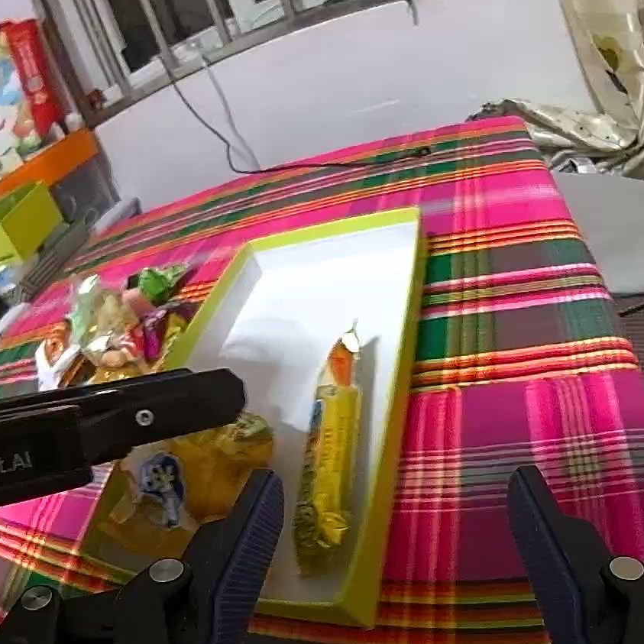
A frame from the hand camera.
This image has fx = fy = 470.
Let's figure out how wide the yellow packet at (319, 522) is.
0.8 inches
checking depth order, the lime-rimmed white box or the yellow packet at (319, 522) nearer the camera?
the yellow packet
